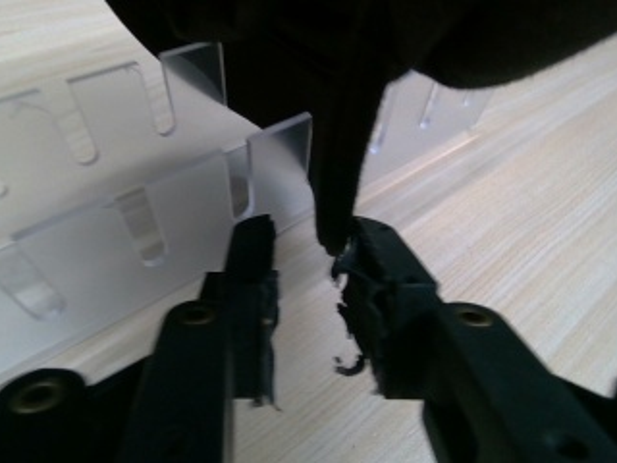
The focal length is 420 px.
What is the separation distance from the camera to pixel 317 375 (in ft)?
0.547

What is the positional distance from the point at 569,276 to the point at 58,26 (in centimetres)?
37.7

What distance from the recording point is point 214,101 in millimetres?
203

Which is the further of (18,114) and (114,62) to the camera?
(114,62)

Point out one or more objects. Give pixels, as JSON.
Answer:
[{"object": "clear acrylic rack", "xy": [60, 222]}]

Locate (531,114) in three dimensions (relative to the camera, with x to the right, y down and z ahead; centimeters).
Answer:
(15.5, -8.2, 30.4)

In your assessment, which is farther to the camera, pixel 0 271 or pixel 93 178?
pixel 93 178

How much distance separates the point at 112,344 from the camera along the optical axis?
0.160 m

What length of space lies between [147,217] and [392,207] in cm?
13.8

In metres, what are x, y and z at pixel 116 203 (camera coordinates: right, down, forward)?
(-0.057, -0.008, 0.119)

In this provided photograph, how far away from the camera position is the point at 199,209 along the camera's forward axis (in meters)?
0.146

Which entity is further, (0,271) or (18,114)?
(18,114)

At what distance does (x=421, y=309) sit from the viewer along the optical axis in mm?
79

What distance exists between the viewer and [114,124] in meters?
0.172

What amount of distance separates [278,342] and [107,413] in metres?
0.115

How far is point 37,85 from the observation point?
0.257 m

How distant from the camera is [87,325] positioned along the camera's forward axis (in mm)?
149

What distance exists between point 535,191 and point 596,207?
34 millimetres
